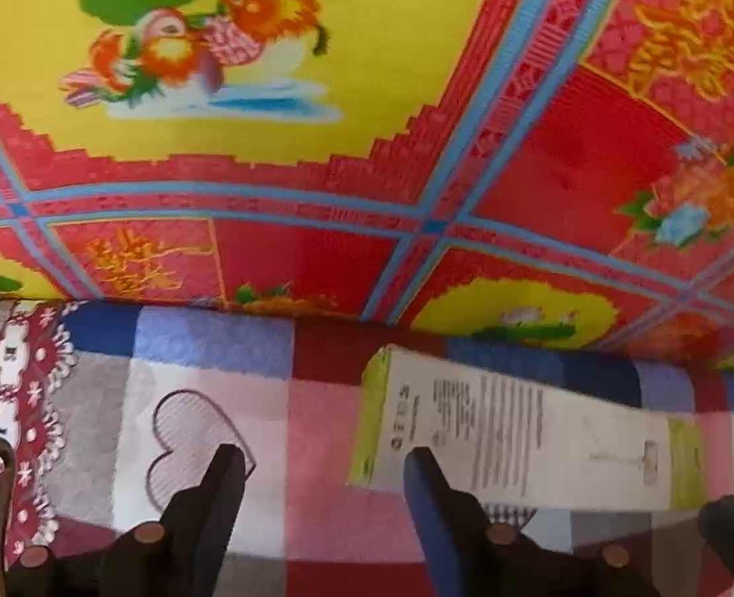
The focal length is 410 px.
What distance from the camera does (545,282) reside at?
15.9 cm

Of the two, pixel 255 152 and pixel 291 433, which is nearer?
pixel 255 152

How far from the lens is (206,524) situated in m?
0.073

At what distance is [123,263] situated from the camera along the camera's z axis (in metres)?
0.142

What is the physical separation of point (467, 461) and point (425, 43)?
0.439 feet

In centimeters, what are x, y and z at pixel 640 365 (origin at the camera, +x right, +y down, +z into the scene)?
(19.0, 3.8, 22.9)

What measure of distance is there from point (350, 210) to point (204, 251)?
0.190 ft

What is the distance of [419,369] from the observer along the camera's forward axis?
0.146 metres

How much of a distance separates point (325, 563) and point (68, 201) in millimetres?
170

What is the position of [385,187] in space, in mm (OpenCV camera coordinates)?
(6, -32, 115)

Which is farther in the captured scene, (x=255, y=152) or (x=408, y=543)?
(x=408, y=543)

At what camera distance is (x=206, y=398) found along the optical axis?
159 millimetres

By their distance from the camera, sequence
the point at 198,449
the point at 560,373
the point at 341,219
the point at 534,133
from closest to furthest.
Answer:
the point at 534,133, the point at 341,219, the point at 198,449, the point at 560,373

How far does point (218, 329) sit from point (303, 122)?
11.2 centimetres

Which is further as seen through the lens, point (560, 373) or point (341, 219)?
point (560, 373)

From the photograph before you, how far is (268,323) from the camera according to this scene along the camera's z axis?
180 mm

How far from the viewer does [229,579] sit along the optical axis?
5.03 inches

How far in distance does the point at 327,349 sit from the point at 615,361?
18.5 cm

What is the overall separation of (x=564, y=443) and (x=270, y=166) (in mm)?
160

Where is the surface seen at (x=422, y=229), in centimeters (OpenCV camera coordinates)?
(1.9, -2.3, 13.3)

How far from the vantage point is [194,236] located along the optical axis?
0.435 feet

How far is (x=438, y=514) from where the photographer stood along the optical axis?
84 millimetres

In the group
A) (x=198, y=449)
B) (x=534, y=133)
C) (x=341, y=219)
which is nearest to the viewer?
(x=534, y=133)
